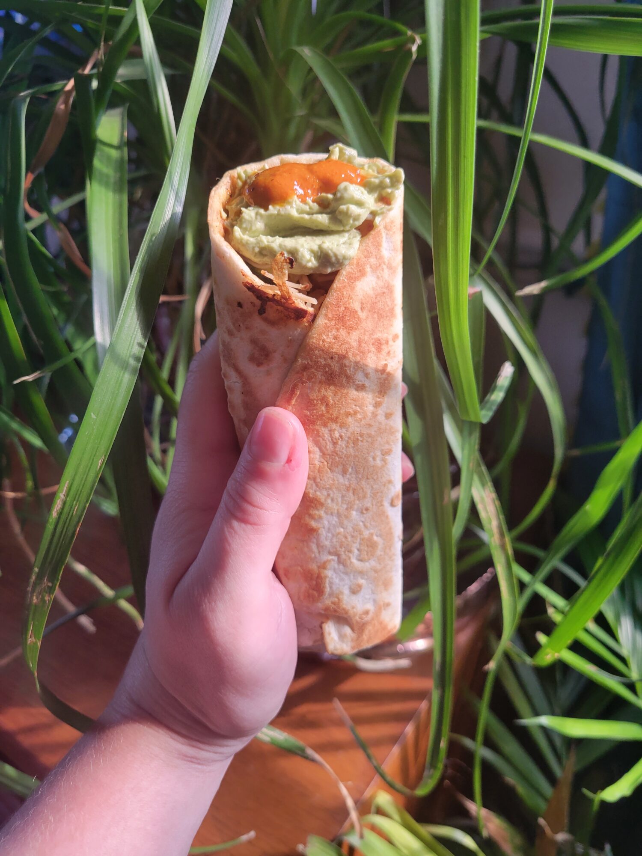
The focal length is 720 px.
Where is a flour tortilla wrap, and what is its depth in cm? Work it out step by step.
Position in the image: (331, 414)
Edge pixels: (286, 157), (362, 647)
Size in pixels = √((362 − 286)² + (647 − 157)²) = 496 px
Physical size ≈ 17.5 cm
Depth = focal length × physical size / size in pixels = 720 × 17.5 / 496 = 25.4 cm
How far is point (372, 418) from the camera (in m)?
0.258
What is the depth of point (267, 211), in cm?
23.2
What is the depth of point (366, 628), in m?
0.291
